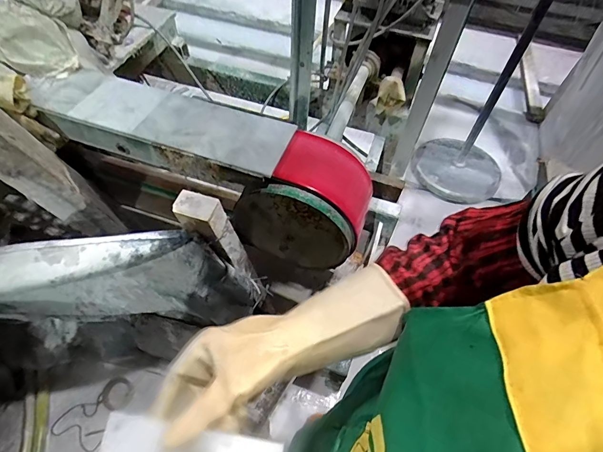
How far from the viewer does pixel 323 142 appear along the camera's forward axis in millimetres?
736

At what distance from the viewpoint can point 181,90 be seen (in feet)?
5.72

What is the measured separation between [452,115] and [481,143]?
26.6 cm

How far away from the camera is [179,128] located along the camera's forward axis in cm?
71.8

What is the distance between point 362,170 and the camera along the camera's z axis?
75.4 centimetres

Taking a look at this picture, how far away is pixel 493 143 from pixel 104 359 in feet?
6.19

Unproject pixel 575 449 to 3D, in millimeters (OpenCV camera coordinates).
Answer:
(116, 95, 153)

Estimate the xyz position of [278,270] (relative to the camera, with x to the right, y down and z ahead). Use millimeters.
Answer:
(-87, 167, 1357)

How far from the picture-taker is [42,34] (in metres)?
0.77

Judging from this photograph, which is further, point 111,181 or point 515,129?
point 515,129

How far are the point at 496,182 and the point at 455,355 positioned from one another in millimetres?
1662

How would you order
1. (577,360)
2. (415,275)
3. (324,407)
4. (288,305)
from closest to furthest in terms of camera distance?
(577,360)
(415,275)
(324,407)
(288,305)

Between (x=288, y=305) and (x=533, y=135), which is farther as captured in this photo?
(x=533, y=135)

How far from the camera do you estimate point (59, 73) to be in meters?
0.80

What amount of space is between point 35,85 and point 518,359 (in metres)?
0.96

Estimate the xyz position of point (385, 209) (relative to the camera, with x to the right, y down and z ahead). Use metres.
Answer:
(0.230, -0.047, 0.993)

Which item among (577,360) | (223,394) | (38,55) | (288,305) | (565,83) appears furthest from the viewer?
(565,83)

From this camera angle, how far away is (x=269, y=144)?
70.0 cm

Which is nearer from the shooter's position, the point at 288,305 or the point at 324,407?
the point at 324,407

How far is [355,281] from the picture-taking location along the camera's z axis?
36.1 cm

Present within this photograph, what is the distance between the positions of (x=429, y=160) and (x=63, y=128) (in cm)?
146.4

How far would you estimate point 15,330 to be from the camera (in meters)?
1.18

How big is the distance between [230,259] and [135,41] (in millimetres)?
716
